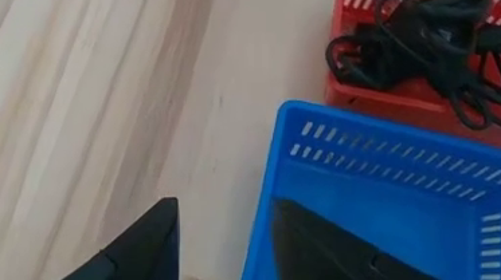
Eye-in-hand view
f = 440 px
(1) If I'm looking through this camera, how far away is the blue basket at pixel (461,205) (cm)?
Solution: 27.0
(2) Tell me whether the blue basket is left or right of the end effector.
Solution: right
